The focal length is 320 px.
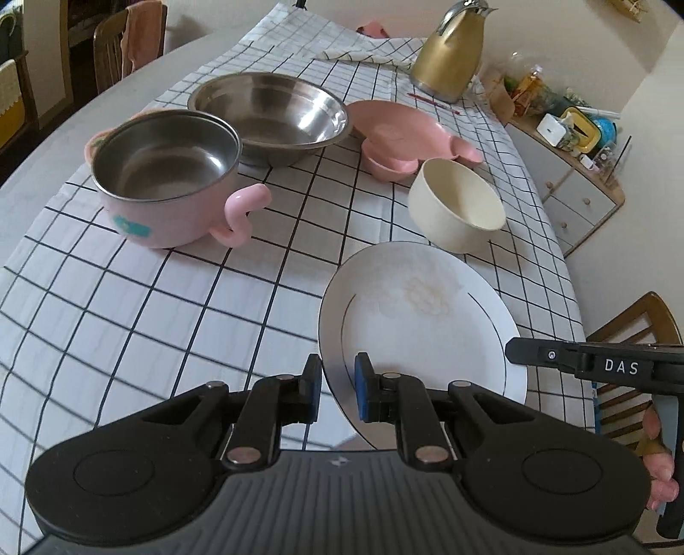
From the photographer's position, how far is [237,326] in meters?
0.234

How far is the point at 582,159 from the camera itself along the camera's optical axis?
82.8 centimetres

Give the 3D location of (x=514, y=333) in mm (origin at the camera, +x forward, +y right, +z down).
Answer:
(209, 130, 36)

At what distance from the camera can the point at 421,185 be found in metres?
0.316

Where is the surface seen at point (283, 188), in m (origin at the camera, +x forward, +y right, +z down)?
(0.329, -0.059, -0.103)

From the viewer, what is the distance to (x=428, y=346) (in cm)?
19.6

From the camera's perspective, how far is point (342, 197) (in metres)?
0.347

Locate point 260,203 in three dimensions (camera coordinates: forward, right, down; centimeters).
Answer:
(21.0, -5.4, -5.6)

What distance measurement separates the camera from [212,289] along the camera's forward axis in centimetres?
24.4

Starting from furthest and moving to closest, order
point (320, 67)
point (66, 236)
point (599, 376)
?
point (320, 67), point (66, 236), point (599, 376)

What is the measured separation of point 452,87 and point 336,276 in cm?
70.4

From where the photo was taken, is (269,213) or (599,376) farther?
(269,213)

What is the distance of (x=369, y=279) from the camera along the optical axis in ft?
0.664

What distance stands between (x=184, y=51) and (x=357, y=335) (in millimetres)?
682

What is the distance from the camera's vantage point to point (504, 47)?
2.484ft

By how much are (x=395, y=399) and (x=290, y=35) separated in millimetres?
829

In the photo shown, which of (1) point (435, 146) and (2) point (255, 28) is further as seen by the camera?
(2) point (255, 28)

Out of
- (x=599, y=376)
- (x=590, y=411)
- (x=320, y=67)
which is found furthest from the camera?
(x=320, y=67)

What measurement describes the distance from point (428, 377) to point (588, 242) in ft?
4.211

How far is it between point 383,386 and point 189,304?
7.21 inches

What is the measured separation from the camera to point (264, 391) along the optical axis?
8.9 centimetres

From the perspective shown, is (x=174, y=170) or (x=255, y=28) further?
(x=255, y=28)

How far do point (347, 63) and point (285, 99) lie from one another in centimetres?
38.3
